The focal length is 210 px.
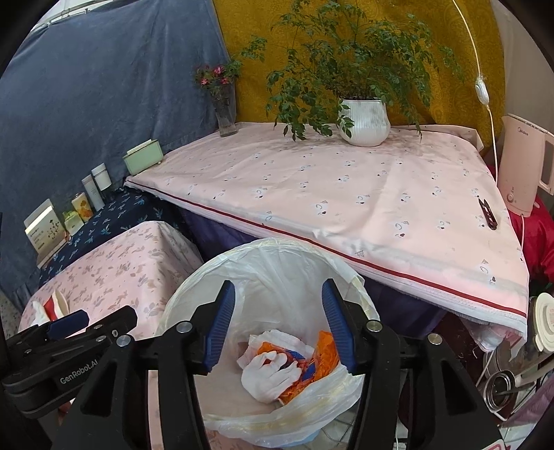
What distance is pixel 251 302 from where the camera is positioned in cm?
35.6

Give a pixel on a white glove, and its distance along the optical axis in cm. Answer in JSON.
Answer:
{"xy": [266, 377], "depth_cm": 30.7}

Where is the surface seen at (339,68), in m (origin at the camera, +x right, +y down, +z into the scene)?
(0.177, -0.479, 0.472)

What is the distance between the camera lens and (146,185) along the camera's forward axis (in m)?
0.653

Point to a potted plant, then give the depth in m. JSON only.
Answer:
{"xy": [364, 121], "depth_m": 0.480}

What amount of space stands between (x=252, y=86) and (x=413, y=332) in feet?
4.002

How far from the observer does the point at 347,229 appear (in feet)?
0.887

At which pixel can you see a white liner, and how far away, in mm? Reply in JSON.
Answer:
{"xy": [242, 250], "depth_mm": 312}

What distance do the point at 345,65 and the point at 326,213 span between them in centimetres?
49.8

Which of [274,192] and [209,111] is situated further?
[209,111]

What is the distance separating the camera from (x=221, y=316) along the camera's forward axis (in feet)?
0.298

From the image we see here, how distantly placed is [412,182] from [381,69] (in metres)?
0.298

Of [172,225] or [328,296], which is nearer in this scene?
[328,296]

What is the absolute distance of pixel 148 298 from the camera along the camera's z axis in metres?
0.274

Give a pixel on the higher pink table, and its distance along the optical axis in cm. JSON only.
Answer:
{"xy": [346, 193], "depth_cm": 34.8}

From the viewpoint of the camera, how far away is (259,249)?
31.4 cm

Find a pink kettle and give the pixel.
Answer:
(522, 166)

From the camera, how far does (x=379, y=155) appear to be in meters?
0.472

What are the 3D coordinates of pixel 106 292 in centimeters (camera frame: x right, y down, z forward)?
(-33.0, 11.4, 30.0)

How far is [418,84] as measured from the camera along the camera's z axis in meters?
0.299

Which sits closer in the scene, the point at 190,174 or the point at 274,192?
the point at 274,192

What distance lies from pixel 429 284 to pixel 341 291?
113 millimetres
